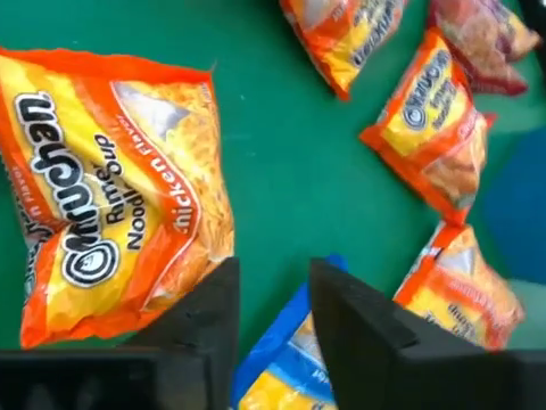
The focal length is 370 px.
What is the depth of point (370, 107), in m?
0.309
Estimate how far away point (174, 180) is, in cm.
16.9
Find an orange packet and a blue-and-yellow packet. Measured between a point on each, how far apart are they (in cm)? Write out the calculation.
Orange packet: at (114, 216), depth ≈ 15.6 cm
Blue-and-yellow packet: at (284, 365), depth ≈ 20.5 cm
Difference across the image ≈ 11.4 cm
Depth difference = 20.5 − 15.6 = 4.9 cm
Total distance = √(difference across the image² + depth difference²) = √(11.4² + 4.9²) = 12.4 cm
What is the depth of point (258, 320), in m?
0.235
